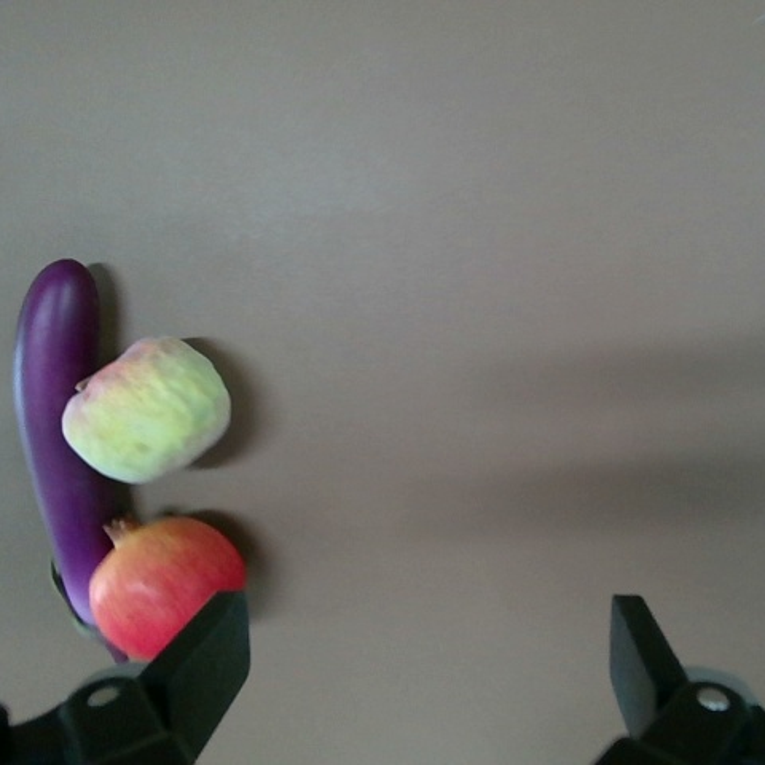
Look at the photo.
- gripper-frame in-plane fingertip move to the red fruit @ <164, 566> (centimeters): left by 15.4 / down by 5.6
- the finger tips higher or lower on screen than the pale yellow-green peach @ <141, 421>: lower
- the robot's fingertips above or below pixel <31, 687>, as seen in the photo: above
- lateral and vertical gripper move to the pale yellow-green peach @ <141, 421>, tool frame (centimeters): left by 15.5 / up by 2.5
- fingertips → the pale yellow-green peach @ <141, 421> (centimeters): 21.5
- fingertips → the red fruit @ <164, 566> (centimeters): 22.8
